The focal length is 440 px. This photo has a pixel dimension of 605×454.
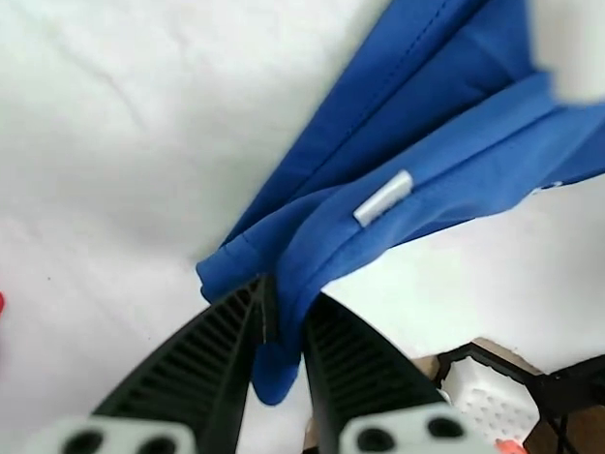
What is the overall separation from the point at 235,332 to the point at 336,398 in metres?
0.03

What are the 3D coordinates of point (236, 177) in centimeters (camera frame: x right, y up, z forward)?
(-2.4, 1.8, 15.7)

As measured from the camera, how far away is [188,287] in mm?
183

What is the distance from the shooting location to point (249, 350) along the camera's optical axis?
113 millimetres

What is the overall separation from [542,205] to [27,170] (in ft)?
0.63

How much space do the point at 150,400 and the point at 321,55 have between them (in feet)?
0.35

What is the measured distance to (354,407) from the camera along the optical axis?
85 millimetres

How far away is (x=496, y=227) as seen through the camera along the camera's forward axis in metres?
0.18

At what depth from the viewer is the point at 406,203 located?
0.12 meters

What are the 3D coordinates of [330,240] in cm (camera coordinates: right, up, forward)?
(0.8, -0.4, 12.2)

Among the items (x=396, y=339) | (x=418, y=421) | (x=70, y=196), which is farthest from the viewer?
(x=396, y=339)

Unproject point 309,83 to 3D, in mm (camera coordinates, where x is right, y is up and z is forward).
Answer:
(2, 46, 141)

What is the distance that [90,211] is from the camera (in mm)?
160

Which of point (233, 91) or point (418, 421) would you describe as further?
point (233, 91)

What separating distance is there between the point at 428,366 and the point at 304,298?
0.14 meters

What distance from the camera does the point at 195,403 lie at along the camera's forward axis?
85mm

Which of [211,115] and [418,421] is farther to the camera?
[211,115]

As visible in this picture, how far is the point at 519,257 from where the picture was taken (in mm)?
188

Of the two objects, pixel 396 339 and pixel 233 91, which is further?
pixel 396 339

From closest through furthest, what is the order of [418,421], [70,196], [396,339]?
[418,421], [70,196], [396,339]

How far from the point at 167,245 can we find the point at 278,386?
70 mm

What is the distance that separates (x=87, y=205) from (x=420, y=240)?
5.06 inches

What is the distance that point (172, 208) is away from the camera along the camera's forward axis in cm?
16.2
